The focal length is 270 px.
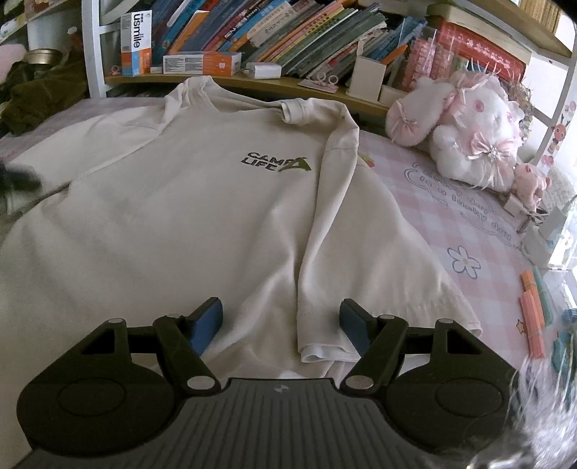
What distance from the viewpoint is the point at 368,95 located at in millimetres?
381

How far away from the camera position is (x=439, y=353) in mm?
61

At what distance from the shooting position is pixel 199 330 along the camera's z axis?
0.103m

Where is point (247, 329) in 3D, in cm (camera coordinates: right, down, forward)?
(-1.8, 5.0, 14.7)

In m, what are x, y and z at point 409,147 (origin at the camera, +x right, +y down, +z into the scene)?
(0.205, -0.145, 0.370)

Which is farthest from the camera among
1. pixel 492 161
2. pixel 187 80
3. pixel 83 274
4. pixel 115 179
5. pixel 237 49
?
pixel 237 49

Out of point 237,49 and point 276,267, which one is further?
point 237,49

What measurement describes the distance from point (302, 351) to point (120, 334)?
0.313 ft

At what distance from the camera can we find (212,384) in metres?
0.055

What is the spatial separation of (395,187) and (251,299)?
21.6 cm

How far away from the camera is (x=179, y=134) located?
0.308 m

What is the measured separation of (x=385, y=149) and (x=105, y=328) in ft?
1.251

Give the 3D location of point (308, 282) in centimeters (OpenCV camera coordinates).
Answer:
(1.9, 2.7, 16.9)

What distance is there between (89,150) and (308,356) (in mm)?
318

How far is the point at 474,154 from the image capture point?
0.919 feet

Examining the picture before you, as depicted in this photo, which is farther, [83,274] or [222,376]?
[83,274]

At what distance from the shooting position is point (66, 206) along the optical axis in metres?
0.203

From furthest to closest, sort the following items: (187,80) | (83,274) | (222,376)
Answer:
(187,80)
(83,274)
(222,376)

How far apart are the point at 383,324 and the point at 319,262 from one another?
0.095m

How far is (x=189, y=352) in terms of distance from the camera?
0.226 ft

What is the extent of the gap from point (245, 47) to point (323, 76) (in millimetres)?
162

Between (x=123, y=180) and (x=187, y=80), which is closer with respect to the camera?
(x=123, y=180)

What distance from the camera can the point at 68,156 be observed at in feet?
0.768
